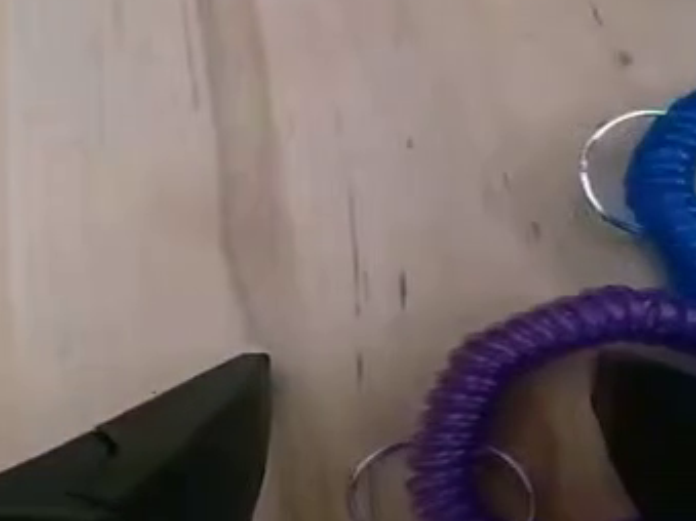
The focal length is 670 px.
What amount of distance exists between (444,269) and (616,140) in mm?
39

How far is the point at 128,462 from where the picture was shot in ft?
0.215

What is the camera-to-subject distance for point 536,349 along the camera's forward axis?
96 millimetres

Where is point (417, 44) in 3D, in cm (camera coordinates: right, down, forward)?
(1.3, -4.1, 12.5)

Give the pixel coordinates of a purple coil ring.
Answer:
(598, 439)

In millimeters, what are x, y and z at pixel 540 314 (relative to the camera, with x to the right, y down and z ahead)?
(29, 8, 97)

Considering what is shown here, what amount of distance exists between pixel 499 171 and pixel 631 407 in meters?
0.044

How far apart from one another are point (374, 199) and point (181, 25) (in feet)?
0.174

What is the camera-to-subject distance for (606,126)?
0.381 feet

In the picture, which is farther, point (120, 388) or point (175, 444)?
point (120, 388)

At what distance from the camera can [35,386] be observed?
0.109 m

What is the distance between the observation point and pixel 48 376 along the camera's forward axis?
10.9 cm

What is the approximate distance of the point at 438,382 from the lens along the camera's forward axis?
0.104m

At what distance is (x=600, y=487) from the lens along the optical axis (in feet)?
0.323

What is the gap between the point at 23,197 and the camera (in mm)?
119

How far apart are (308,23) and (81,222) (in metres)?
0.057

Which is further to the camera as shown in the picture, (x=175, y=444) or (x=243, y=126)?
(x=243, y=126)
